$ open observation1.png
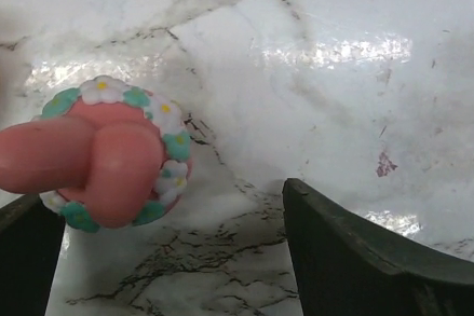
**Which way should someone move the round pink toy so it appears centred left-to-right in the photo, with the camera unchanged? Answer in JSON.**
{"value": "right"}

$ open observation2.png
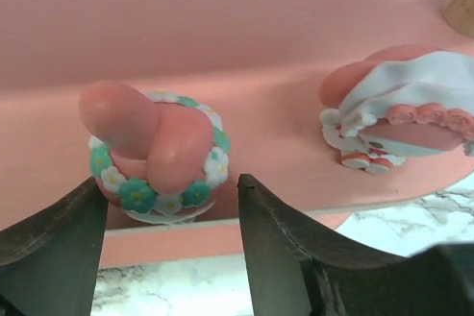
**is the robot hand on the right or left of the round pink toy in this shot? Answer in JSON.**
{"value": "left"}

